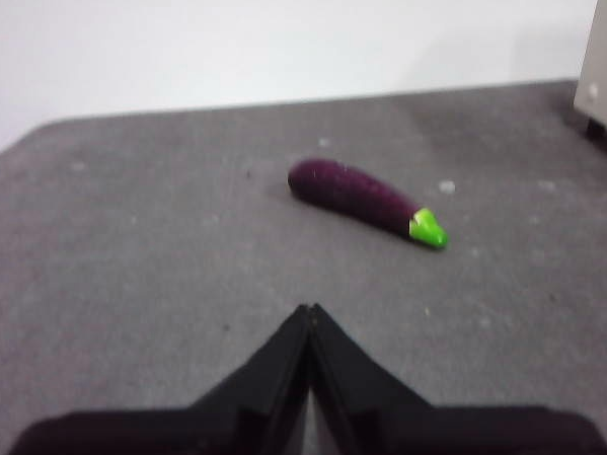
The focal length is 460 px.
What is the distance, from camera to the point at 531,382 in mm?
252

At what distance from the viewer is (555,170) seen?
466 mm

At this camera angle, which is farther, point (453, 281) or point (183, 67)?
point (183, 67)

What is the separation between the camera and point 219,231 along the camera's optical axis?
0.407 meters

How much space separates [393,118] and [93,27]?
44.7cm

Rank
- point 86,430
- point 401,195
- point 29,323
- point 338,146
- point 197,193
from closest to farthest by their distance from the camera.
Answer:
point 86,430 → point 29,323 → point 401,195 → point 197,193 → point 338,146

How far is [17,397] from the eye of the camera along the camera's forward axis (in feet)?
0.873

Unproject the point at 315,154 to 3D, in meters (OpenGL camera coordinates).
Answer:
(0.014, 0.086, -0.542)

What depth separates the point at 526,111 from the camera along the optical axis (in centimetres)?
61.7

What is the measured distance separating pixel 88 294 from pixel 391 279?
0.223m

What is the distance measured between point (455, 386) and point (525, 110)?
493mm

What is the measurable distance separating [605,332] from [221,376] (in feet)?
0.762

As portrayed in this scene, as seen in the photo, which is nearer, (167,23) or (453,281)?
(453,281)

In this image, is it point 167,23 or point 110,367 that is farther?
point 167,23

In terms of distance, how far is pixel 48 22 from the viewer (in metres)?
0.658

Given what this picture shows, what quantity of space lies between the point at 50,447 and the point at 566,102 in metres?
0.734

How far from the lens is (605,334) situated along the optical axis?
27.7 cm

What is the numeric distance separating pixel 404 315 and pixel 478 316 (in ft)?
0.154

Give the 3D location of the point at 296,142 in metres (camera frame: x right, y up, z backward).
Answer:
(-0.009, 0.108, -0.580)

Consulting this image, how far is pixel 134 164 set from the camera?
550mm

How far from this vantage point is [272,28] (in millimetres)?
681

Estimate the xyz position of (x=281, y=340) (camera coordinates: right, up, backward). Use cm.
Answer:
(-0.5, -2.6, -10.5)

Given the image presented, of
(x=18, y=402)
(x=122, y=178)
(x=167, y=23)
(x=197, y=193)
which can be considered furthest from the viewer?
(x=167, y=23)
